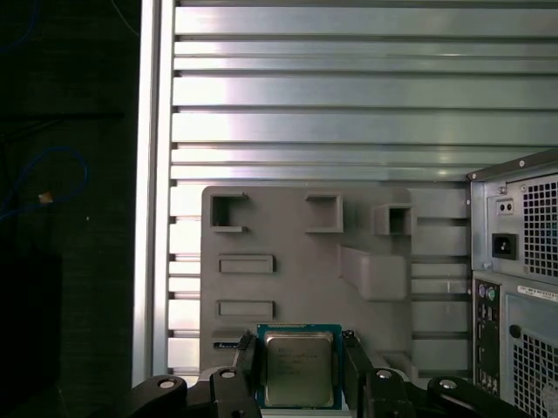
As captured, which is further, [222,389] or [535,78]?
[535,78]

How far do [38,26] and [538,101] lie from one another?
156.9 centimetres

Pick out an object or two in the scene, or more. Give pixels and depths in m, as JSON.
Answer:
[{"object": "cpu", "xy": [299, 369], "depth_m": 0.137}]

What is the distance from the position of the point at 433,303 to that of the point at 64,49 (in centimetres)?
147.5

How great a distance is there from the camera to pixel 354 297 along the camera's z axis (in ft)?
1.164

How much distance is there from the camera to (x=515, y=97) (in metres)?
0.369

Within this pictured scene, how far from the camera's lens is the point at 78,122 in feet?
4.061

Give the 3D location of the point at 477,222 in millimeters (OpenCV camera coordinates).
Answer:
(205, 10, 355)

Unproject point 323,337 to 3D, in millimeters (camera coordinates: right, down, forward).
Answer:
(18, 50, 138)

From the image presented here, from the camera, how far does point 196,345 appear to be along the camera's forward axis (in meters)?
0.361

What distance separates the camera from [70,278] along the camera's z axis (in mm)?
1205

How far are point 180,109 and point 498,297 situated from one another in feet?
1.202

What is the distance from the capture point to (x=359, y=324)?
13.94 inches

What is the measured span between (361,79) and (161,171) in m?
0.237

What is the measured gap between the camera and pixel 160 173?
0.368 metres

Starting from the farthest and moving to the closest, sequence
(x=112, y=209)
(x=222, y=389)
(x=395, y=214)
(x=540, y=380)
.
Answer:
(x=112, y=209) > (x=395, y=214) > (x=540, y=380) > (x=222, y=389)

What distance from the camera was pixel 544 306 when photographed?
25.5 cm

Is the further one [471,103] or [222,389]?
[471,103]
